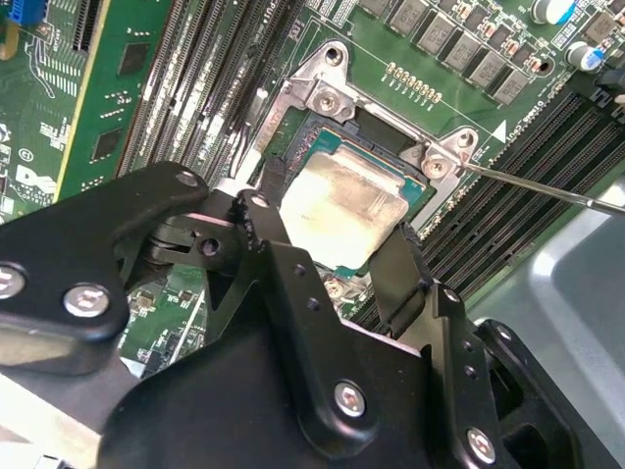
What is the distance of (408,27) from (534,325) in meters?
0.12

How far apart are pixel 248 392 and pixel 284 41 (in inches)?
4.12

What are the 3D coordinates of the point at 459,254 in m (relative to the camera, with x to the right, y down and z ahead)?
(0.064, 0.009, 0.169)

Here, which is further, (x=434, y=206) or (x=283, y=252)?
(x=434, y=206)

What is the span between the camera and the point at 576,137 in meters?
0.14

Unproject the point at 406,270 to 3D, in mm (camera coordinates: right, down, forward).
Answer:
(32, 12, 131)

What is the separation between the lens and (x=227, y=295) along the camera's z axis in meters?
0.10

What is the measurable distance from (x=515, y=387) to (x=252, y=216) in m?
0.08

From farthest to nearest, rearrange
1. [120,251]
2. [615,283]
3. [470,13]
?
[615,283]
[470,13]
[120,251]

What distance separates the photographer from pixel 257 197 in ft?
0.38

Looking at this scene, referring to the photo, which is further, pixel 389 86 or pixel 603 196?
pixel 603 196

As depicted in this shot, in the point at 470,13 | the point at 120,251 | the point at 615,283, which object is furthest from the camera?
the point at 615,283

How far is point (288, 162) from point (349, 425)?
99mm

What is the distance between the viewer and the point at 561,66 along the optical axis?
0.13m

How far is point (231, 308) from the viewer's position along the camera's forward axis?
0.323 ft

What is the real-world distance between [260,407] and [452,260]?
132 mm

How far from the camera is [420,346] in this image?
0.10 meters

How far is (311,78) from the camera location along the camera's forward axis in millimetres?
127

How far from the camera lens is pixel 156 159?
0.471 ft

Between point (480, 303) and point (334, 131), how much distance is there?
113 millimetres

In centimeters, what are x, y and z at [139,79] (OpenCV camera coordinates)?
(-5.4, -4.8, 12.0)

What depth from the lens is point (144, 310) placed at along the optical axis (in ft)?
0.63
